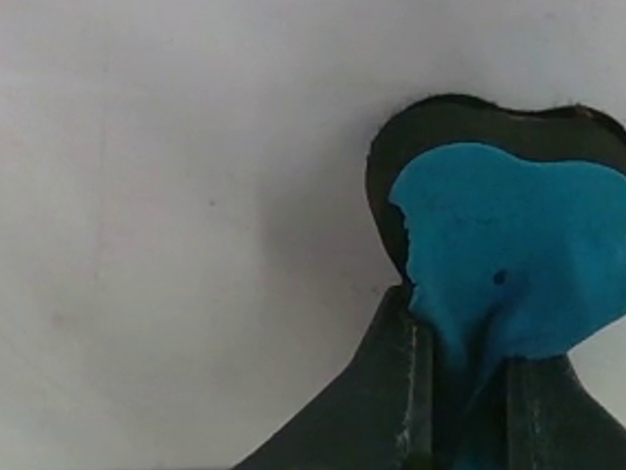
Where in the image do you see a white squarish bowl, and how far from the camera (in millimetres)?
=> no white squarish bowl in this image
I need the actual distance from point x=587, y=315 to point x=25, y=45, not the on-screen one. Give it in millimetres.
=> 81
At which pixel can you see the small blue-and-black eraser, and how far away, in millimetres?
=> x=521, y=236, 116 millimetres
